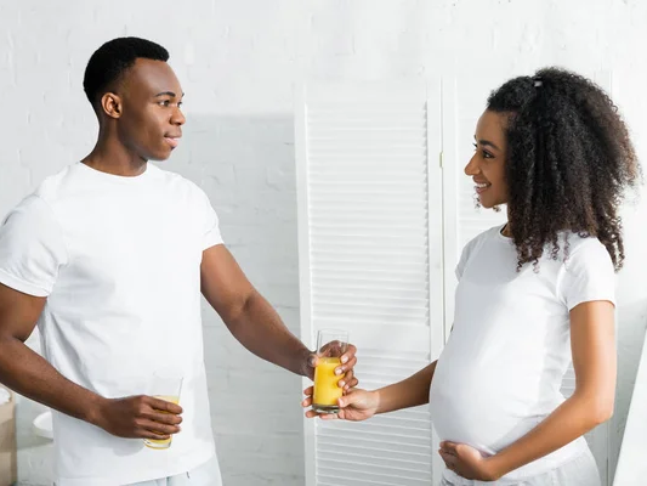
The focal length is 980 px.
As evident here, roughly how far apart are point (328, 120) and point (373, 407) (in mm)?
1205

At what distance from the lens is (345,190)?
3.04 metres

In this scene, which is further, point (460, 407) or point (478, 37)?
point (478, 37)

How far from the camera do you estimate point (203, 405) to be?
2159mm

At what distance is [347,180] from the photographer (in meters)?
3.03

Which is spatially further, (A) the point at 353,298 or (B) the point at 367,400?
(A) the point at 353,298

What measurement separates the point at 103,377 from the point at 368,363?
1.22 meters

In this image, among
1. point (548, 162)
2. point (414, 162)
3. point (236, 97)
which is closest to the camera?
point (548, 162)

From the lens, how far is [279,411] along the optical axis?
3.73m

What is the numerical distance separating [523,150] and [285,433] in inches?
86.6

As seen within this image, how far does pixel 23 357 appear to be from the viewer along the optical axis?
196cm

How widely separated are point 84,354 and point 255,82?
1.80 meters

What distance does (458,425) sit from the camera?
183 centimetres

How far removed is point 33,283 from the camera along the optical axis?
1965mm

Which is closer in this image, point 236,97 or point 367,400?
point 367,400

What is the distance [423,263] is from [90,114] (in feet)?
5.22

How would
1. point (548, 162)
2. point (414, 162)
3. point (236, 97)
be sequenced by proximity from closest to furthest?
point (548, 162), point (414, 162), point (236, 97)

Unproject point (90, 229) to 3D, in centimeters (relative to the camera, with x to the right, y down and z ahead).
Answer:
(-48, -3, 203)

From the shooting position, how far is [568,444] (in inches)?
69.7

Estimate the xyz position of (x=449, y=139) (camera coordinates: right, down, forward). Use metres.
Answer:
(0.37, -0.31, 2.89)

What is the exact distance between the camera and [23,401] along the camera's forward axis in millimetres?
4055

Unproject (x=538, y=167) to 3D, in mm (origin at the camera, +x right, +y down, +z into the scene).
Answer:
(394, -139, 1793)

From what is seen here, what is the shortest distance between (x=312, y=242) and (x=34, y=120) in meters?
1.46
